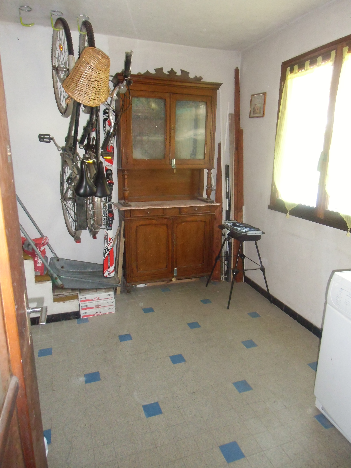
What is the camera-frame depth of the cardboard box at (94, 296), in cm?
308.3
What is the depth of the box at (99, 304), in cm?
309.3
